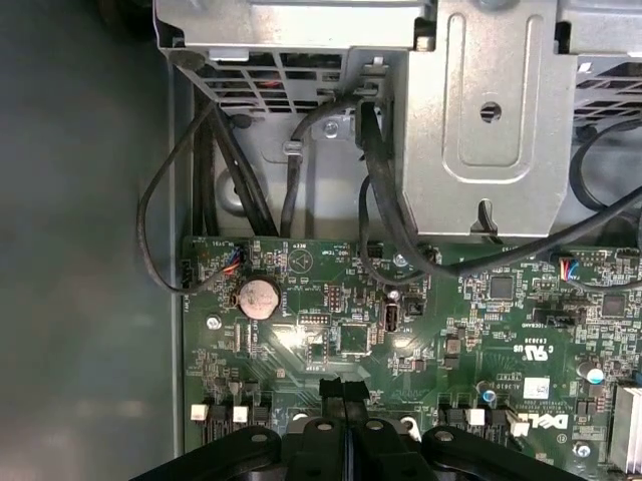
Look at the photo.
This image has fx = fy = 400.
How far into the scene is the point at [555, 179], counting from the camera? Roughly is fine. Say it as you would aloud. One hundred sixteen millimetres.
Could you figure out which of the point at [31, 355] and the point at [641, 329] is farther away? The point at [641, 329].
Depth estimate for the point at [313, 157], please. Roughly is fine. Say it as you would aloud. Two hundred twelve millimetres.
From the viewpoint of this shot, is the point at [287, 323] under 300 millimetres away? Answer yes or no. Yes.
